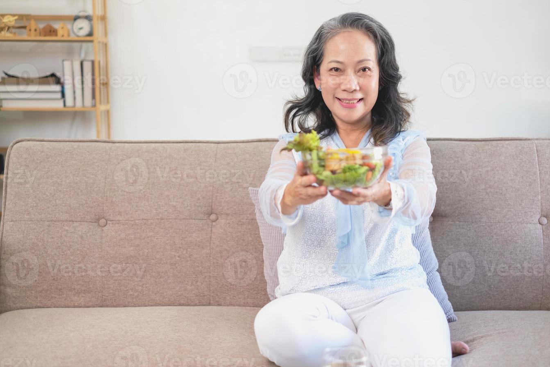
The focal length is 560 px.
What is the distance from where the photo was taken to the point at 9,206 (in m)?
1.72

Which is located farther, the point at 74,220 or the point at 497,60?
the point at 497,60

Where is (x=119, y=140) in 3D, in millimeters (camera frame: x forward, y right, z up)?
(1823, -509, 139)

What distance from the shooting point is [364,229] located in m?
1.46

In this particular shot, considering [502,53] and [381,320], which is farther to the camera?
[502,53]

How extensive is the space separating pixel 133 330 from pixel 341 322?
0.53 meters

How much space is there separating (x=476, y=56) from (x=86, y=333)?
3033 mm

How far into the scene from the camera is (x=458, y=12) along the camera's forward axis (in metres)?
3.55

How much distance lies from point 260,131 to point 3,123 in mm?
1684

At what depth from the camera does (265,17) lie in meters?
3.57

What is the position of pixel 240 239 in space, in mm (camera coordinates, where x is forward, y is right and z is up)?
(1699, -104, -170)

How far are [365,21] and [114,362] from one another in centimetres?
111

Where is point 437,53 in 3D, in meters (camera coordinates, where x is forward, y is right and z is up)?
(3.59, 1.03, 0.83)

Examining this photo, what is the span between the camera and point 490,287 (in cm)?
164

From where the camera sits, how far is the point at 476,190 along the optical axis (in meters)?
1.69

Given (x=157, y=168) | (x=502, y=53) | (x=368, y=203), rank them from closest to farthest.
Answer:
(x=368, y=203)
(x=157, y=168)
(x=502, y=53)

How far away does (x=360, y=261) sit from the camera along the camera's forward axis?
1382 mm

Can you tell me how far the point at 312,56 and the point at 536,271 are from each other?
2.96 feet

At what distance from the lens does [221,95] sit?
3.64 meters

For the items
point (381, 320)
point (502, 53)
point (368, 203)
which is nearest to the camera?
point (381, 320)

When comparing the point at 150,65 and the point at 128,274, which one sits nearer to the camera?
the point at 128,274

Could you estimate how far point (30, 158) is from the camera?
176cm

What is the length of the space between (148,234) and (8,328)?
458mm
